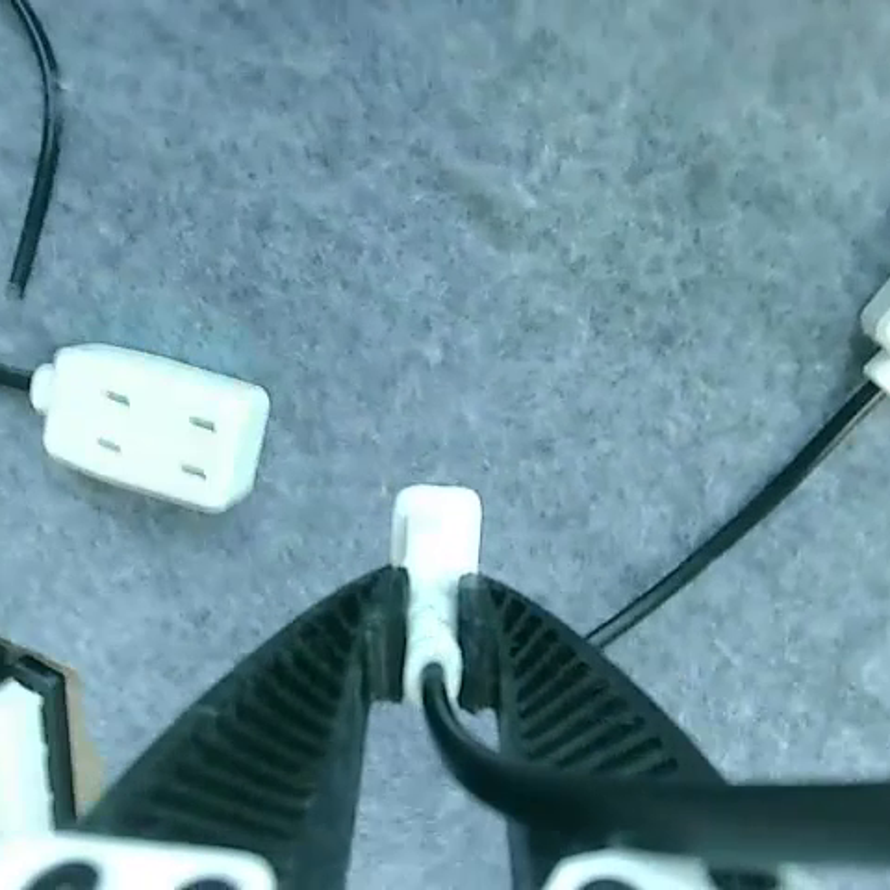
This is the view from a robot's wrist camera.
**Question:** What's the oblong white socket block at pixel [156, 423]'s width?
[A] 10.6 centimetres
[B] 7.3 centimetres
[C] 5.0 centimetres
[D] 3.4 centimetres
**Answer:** [D]

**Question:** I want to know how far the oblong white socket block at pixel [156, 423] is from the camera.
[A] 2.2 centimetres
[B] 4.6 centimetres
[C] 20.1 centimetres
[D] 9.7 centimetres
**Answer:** [C]

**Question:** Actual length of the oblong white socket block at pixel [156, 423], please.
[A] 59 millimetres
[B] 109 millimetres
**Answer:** [A]

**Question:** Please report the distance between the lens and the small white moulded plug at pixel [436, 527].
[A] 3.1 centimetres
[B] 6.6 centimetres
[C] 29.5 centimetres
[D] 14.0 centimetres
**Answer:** [D]

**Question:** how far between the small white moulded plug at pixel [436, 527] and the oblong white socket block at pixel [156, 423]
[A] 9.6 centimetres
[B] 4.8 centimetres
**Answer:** [A]

